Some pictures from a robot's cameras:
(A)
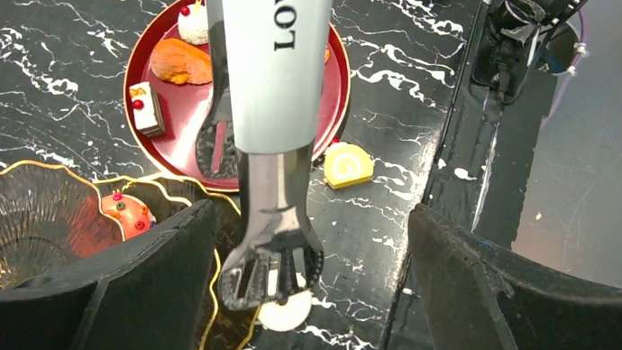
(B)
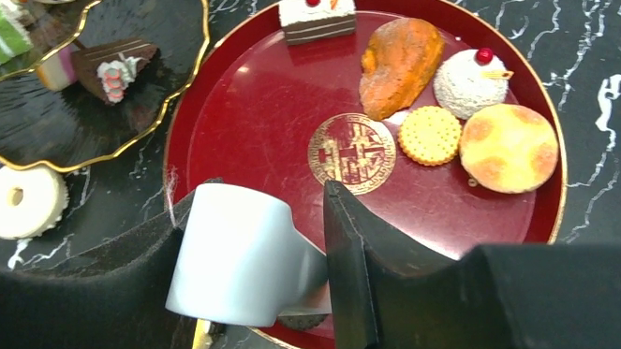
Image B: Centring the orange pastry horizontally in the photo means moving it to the left.
